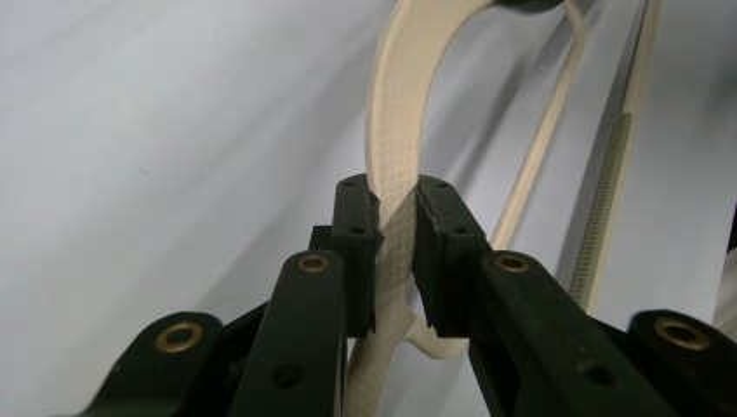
Distance of the textured cream strip at column 395, row 235 from the lens?

around 9.1 cm

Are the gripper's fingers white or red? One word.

Black

How far does point column 240, row 68 lie from the point of view of this shot?

around 15.6 cm

Which is closer to where the photo was taken from, point column 650, row 143 or point column 181, row 247?

point column 181, row 247

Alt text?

A black robot gripper holds a curved, textured cream piece above a pale surface.

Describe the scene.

A black two-fingered gripper with brass-coloured pivots is closed around a curved cream piece with a textured surface. Thinner cream strips extend to the right, one with a ridged section along it. The background is a plain pale surface with soft shadows.

